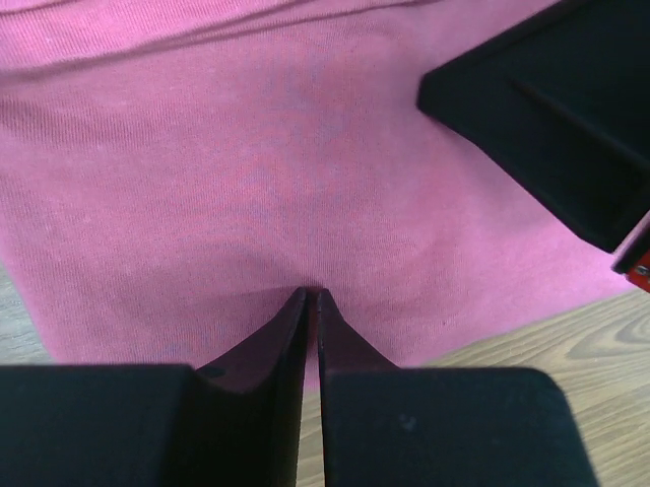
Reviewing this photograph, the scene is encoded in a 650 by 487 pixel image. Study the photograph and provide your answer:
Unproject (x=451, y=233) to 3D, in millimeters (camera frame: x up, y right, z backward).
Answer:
(6, 49, -158)

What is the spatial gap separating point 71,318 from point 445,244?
0.440ft

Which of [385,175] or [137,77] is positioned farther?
[385,175]

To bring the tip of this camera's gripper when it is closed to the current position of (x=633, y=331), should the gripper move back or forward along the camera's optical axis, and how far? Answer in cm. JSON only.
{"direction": "forward", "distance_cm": 7.9}

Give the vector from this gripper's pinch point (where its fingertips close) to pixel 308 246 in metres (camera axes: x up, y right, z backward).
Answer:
(0.020, 0.000, 0.009)

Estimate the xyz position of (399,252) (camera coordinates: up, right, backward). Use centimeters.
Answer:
(-0.1, 2.7, -15.1)

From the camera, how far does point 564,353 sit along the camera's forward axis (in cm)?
21.3

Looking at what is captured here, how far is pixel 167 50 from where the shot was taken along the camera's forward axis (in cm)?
11.0

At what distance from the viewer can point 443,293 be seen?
0.165 meters

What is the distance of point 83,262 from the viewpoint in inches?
4.68

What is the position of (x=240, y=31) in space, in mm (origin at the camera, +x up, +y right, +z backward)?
(62, -25, -114)

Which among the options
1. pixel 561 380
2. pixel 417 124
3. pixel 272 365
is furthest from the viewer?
pixel 561 380

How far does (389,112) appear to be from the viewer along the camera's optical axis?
13.5cm

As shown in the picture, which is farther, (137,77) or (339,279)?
(339,279)

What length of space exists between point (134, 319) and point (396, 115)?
0.111 metres

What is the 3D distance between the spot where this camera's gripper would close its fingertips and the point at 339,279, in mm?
13

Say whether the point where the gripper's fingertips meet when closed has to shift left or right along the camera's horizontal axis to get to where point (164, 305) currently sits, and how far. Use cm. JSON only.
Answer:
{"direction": "left", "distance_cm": 4.8}

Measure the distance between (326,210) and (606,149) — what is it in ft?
0.267

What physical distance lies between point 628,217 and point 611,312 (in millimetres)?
158

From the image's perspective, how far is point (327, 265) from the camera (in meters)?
0.145

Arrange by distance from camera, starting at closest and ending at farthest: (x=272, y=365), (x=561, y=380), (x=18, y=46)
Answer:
(x=272, y=365) < (x=18, y=46) < (x=561, y=380)

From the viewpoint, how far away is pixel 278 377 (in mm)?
71

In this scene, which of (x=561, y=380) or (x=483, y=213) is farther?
(x=561, y=380)

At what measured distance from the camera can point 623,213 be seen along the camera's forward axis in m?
0.094

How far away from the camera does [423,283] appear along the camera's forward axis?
0.159 meters

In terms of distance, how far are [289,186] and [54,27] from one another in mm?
74
